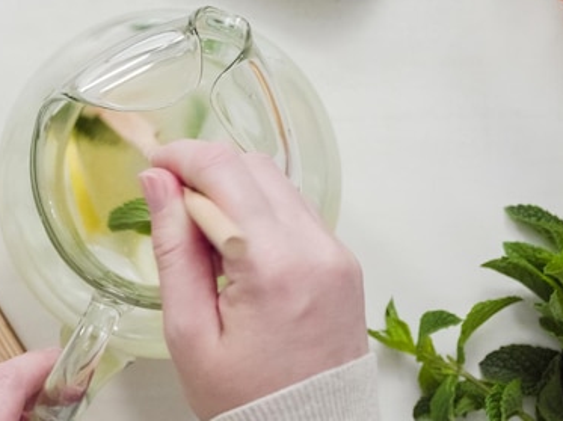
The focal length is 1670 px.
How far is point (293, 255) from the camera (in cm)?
77.3
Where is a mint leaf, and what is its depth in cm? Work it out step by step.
Location: (518, 365)
Edges: (480, 367), (559, 355)
Apparent size = sqrt((559 - 480)**2 + (367 - 355)**2) = 80 px
Actual size ~ 4.8 cm
Distance = focal length * actual size / apparent size = 1670 * 4.8 / 80 = 100.2 cm
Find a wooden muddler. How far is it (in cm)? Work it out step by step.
Location: (192, 198)
Edges: (109, 110), (242, 254)
Apparent size = sqrt((242 - 109)**2 + (254 - 110)**2) = 196 px
Actual size ~ 9.1 cm
Distance = focal length * actual size / apparent size = 1670 * 9.1 / 196 = 77.5 cm
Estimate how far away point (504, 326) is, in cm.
102.0
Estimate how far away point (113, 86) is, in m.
0.88
